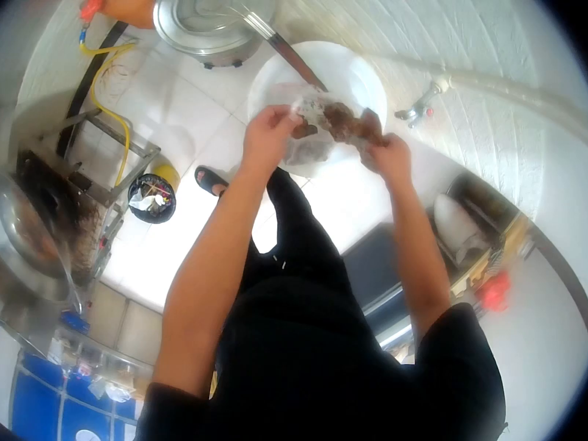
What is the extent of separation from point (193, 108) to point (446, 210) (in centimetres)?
245.4

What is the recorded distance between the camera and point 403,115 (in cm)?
39.9

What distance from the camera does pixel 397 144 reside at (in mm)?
396

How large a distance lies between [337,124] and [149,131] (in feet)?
3.739

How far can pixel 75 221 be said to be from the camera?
0.561 m

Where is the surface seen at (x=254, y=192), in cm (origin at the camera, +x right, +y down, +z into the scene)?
(-5.9, -4.1, 32.9)

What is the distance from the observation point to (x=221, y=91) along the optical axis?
1013 millimetres

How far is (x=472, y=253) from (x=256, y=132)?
2232mm

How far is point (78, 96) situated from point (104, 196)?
86.9cm

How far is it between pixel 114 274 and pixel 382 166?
257.7 centimetres

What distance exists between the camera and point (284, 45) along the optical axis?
1.638 ft

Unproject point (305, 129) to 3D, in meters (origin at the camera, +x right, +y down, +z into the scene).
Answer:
(0.037, -0.271, 0.633)

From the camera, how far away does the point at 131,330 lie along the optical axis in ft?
5.419

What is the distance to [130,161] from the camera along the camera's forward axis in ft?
3.773

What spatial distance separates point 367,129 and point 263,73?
36.6 centimetres

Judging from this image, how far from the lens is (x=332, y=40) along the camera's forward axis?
670mm

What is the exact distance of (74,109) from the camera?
72.3 cm

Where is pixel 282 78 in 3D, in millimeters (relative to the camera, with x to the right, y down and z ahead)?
(-24, -439, 595)
